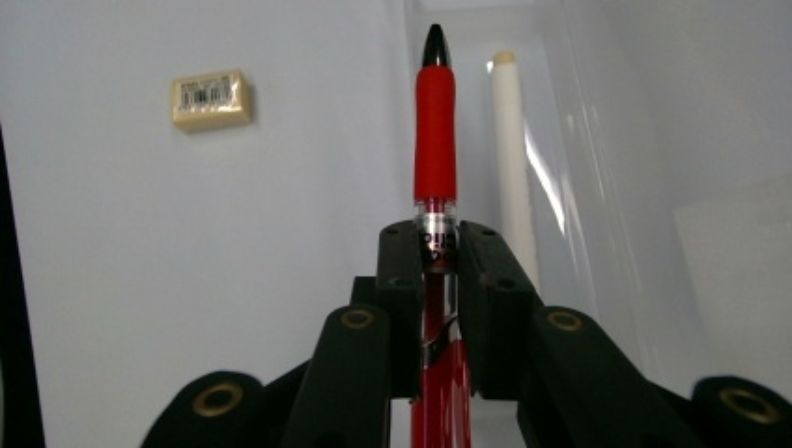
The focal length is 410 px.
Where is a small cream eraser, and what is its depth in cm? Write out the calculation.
Position in the image: (210, 98)
Opposite edges: (172, 107), (250, 95)
Size in pixels = sqrt((250 - 172)^2 + (107 - 95)^2) = 79 px
Physical size ≈ 3.4 cm
Distance = focal length * physical size / size in pixels = 410 * 3.4 / 79 = 17.6 cm
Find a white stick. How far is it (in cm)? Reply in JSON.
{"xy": [507, 92], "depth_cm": 18.3}
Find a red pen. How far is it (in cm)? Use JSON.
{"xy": [441, 420], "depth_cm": 8.5}
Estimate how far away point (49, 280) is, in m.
0.176
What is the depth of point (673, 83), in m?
0.193
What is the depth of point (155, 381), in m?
0.164
